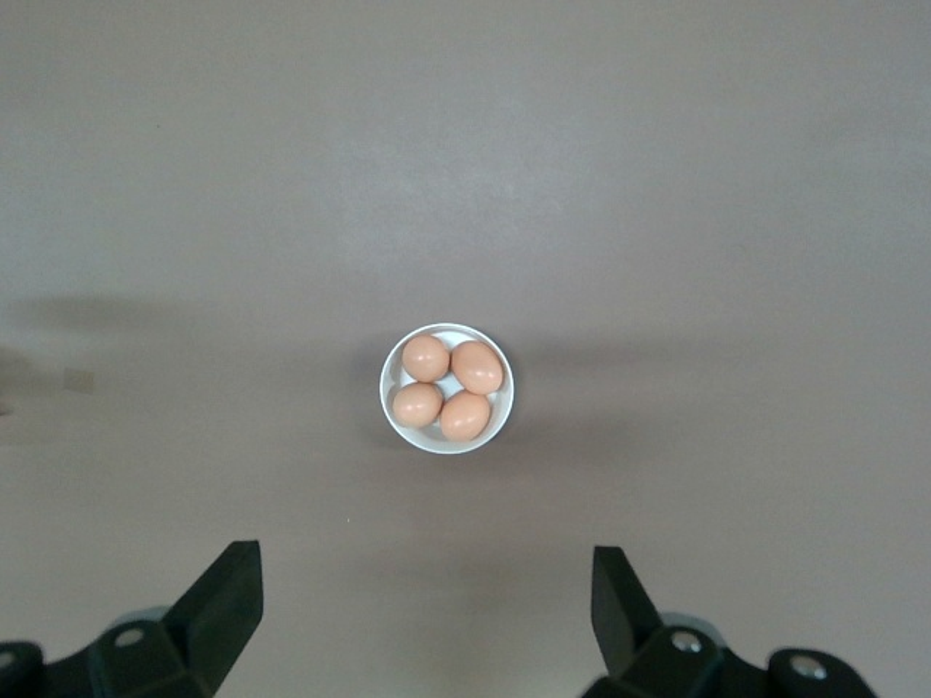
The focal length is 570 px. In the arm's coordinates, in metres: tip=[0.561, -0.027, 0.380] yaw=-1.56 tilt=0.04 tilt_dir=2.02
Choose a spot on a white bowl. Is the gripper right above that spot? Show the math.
White bowl: pixel (393, 416)
Spot straight below the gripper: (467, 368)
Gap right in the picture: about -0.067 m
Gap up in the picture: about -0.044 m
Picture right, in the arm's axes = (cos(yaw), sin(yaw)) = (cos(-1.56), sin(-1.56)) = (0.011, -1.000)
Picture up, in the arm's axes = (-sin(yaw), cos(yaw)) = (1.000, 0.011)
Move = gap right * picture right + gap up * picture up = -0.067 * (0.011, -1.000) + (-0.044) * (1.000, 0.011) = (-0.045, 0.067) m
New position = tip + move = (0.561, -0.027) + (-0.045, 0.067) = (0.516, 0.040) m
Distance to move = sqrt((-0.045)^2 + 0.067^2) = 0.081 m
Lined up (within 0.02 m)? 0.081 >= 0.02, so no
